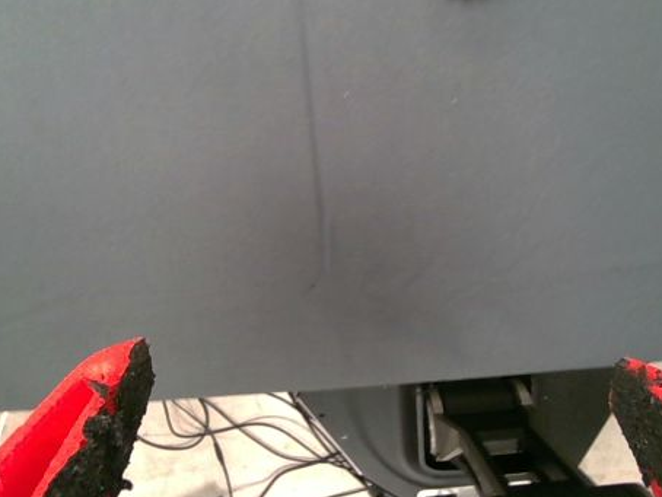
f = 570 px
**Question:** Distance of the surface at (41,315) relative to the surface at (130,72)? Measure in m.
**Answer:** 0.15 metres

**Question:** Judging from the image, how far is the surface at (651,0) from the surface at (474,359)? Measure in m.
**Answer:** 0.21 metres

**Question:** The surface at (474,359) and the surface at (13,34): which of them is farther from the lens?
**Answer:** the surface at (474,359)

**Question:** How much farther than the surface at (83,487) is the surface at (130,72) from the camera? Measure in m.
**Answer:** 0.21 metres

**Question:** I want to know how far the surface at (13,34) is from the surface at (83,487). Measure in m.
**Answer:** 0.27 metres

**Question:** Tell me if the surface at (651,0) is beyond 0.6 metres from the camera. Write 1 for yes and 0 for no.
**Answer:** 0

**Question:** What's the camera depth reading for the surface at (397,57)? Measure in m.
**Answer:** 0.28 metres

